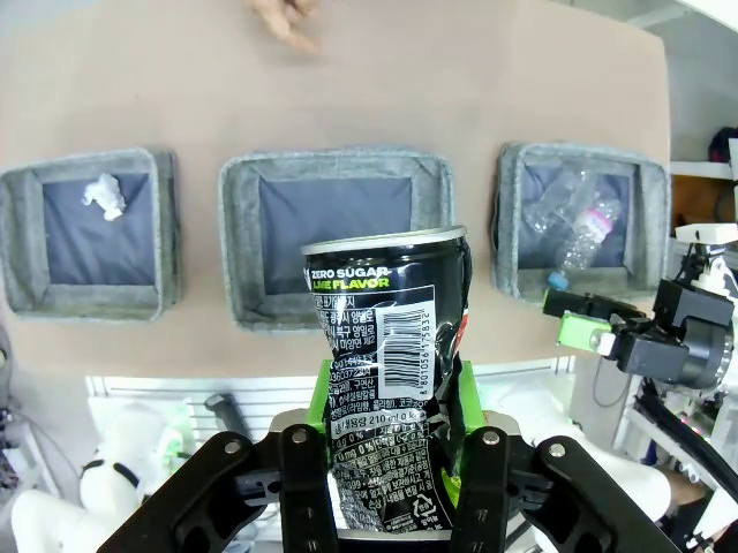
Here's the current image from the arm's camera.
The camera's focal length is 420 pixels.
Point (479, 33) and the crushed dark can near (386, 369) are 0.580 m apart.
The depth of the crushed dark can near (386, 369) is 0.118 m.
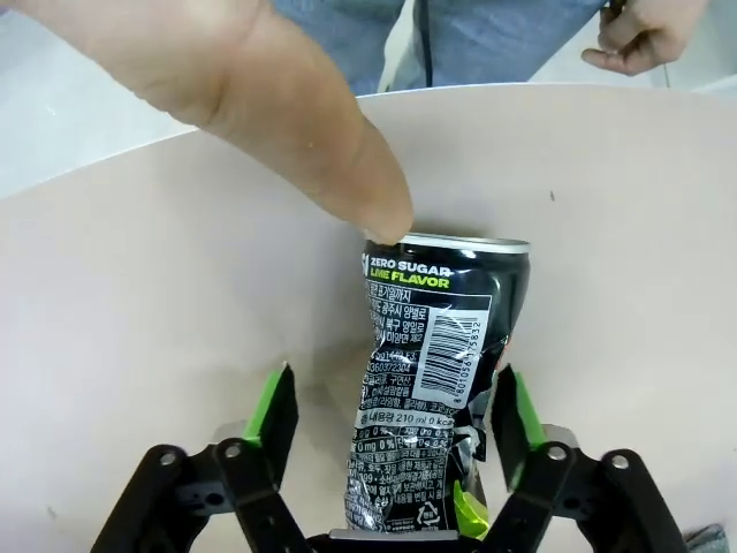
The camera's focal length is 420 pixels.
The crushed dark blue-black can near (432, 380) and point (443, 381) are 0.003 m apart.
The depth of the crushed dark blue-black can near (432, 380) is 0.112 m.
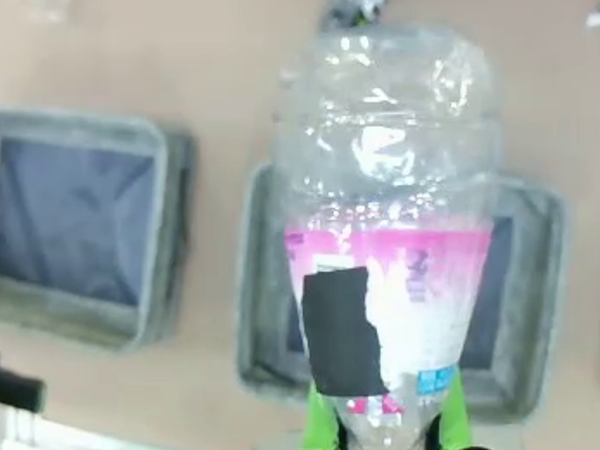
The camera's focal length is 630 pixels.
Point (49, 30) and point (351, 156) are 0.676 m apart.
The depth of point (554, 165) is 0.585 m.
